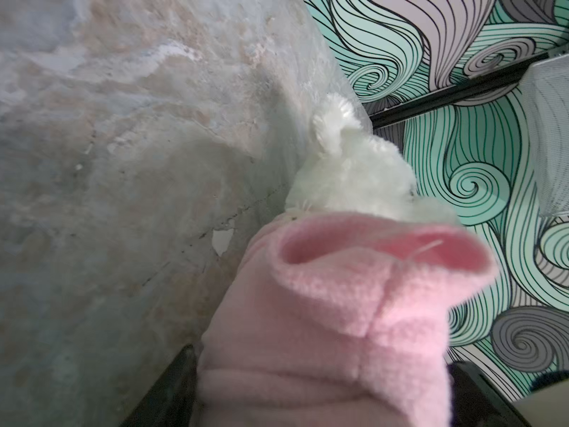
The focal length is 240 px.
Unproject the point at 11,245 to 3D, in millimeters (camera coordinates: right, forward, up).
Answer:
(-87, 67, -9)

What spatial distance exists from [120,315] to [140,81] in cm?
10.3

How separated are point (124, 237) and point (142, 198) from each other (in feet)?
0.062

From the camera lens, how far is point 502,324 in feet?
1.864

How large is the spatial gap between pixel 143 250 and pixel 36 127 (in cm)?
5.6

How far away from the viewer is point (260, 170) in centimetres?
19.2

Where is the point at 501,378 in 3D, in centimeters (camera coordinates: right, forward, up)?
(46.8, 56.0, -33.5)

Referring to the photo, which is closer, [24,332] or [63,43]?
[24,332]

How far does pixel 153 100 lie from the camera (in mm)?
118

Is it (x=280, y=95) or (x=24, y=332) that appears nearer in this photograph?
(x=24, y=332)

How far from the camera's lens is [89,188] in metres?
0.088

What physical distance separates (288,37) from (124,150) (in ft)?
0.809

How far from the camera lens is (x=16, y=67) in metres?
0.074

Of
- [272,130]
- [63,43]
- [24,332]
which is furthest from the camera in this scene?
[272,130]

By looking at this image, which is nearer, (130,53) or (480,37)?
(130,53)

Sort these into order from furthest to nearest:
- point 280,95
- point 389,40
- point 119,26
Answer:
1. point 389,40
2. point 280,95
3. point 119,26

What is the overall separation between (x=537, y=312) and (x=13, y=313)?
0.789 meters

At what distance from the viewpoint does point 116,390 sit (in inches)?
3.39

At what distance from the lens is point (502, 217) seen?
58.9 centimetres

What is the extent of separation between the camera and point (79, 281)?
3.19 inches

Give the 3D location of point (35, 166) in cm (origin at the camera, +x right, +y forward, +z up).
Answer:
(-8.7, 7.5, 1.5)

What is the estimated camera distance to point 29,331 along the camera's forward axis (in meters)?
0.068

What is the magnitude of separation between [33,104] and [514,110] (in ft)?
2.661
